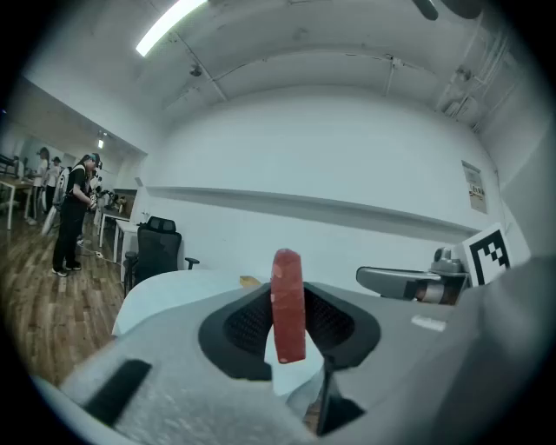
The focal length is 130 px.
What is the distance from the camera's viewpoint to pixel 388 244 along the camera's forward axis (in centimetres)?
91.2

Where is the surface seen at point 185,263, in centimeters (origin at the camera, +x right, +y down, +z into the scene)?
(-121.1, 54.7, 143.0)

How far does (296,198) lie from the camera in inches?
43.88

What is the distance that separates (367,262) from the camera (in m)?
0.942

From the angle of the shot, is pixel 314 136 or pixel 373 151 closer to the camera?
pixel 373 151

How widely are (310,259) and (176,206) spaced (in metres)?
1.959

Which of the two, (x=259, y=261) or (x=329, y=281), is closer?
(x=329, y=281)

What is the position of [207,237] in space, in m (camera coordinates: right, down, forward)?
(-0.836, 0.190, 1.392)

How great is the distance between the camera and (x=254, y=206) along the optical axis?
1.299 meters

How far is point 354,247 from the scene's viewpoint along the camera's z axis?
3.259ft

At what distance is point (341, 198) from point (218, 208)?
1.268m

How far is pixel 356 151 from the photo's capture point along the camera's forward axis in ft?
3.104

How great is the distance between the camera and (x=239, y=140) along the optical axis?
4.327ft

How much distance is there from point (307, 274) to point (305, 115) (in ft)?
5.166

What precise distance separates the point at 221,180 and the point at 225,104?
4.948 feet

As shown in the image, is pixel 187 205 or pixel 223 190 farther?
pixel 187 205

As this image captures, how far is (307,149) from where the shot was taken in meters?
1.072

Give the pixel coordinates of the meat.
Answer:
(287, 300)
